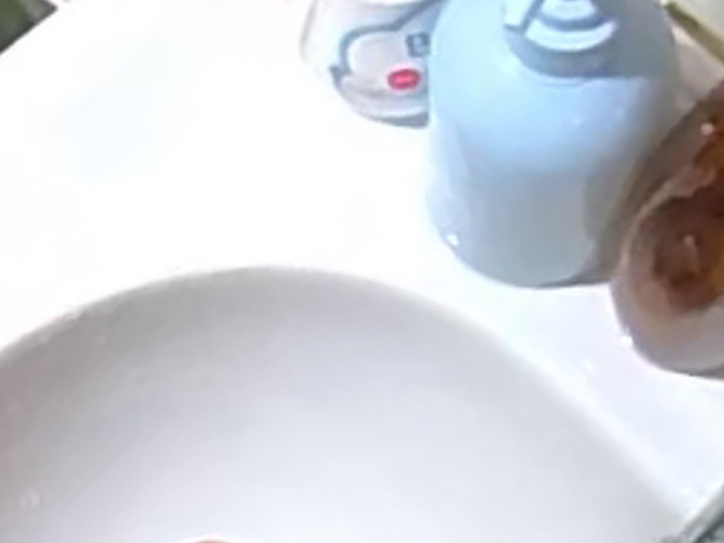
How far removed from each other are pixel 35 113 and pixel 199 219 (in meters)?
0.071

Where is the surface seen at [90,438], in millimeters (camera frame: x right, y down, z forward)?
(-105, 64, 629)

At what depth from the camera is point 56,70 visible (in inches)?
23.37

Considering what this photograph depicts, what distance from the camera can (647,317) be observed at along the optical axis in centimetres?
55.4

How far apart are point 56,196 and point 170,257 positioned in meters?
0.047

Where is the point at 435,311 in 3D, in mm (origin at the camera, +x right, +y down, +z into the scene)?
(27, 15, 602)

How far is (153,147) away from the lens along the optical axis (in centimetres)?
59.4

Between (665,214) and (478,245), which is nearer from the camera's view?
(665,214)

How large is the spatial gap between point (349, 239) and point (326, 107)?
5.0 cm

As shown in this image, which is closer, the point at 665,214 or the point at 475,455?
the point at 665,214

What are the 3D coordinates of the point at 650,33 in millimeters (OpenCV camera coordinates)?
(85, -70, 475)

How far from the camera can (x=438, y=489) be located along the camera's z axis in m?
0.651

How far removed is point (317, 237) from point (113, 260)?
0.075m

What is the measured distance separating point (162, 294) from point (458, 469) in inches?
5.55

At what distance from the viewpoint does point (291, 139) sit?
60.2cm

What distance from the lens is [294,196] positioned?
599 mm

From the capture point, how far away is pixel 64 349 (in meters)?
0.596

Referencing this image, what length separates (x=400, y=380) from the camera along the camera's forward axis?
62.9 centimetres

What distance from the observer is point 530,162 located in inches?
19.99

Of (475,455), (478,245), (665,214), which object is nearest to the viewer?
(665,214)

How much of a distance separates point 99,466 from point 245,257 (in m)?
0.112

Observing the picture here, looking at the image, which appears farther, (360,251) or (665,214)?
(360,251)

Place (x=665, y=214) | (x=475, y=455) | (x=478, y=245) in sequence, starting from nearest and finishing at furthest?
(x=665, y=214) → (x=478, y=245) → (x=475, y=455)
